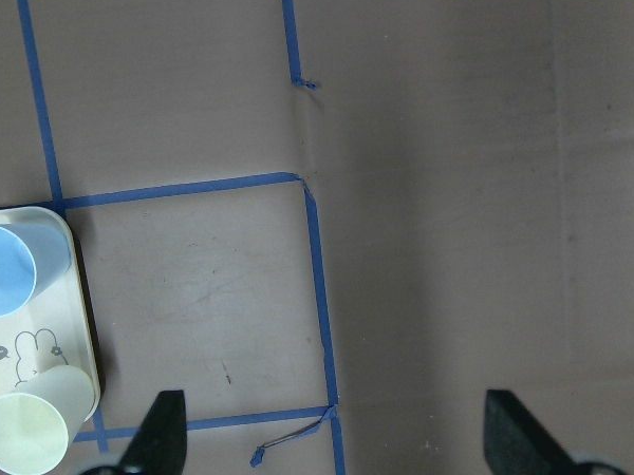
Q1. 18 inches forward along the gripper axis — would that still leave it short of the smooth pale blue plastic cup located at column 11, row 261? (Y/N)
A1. N

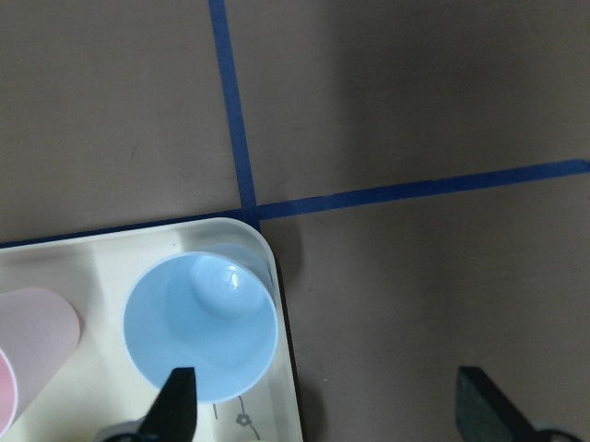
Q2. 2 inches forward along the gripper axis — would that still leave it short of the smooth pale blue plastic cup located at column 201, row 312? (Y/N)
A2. Y

